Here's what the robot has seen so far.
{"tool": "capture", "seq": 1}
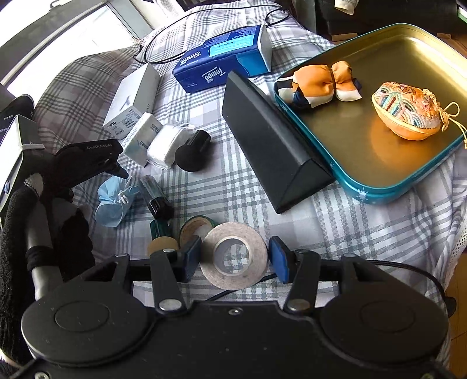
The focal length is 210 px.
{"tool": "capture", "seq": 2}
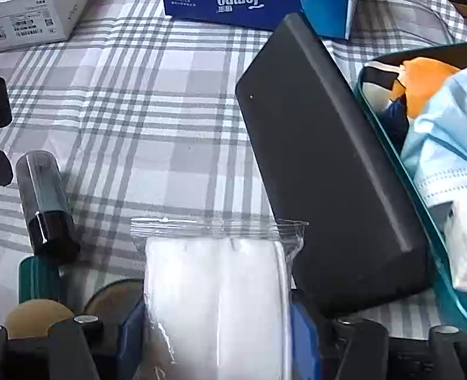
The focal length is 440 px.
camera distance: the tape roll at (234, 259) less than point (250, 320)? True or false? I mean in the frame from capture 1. false
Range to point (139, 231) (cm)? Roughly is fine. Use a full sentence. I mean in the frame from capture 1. Point (139, 231) sits 27 cm from the camera.
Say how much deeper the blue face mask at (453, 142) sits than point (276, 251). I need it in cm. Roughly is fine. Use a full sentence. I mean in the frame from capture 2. Relative to point (276, 251), the blue face mask at (453, 142) is further back by 7 cm.
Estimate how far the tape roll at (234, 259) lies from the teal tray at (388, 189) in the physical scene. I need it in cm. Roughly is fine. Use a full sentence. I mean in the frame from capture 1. Between the teal tray at (388, 189) and the tape roll at (234, 259), the distance is 15 cm.
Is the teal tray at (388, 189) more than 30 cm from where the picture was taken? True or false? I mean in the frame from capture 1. false
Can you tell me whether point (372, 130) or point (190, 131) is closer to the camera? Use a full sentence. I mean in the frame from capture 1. Of point (372, 130) and point (190, 131), the lower depth value goes to point (372, 130).
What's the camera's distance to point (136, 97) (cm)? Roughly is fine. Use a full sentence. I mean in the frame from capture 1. In camera coordinates, point (136, 97) has a depth of 36 cm.
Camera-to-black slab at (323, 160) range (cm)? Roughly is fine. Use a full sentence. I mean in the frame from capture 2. The picture puts the black slab at (323, 160) at a depth of 21 cm.
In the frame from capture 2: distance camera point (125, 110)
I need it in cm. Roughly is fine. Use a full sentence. The camera's distance to point (125, 110) comes out to 30 cm.
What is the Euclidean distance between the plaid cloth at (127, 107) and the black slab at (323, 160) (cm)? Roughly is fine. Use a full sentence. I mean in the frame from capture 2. Going straight from the plaid cloth at (127, 107) to the black slab at (323, 160) covers 16 cm.
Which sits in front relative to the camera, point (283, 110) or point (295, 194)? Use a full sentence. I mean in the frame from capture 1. In the comparison between point (283, 110) and point (295, 194), the closer to the camera is point (295, 194).
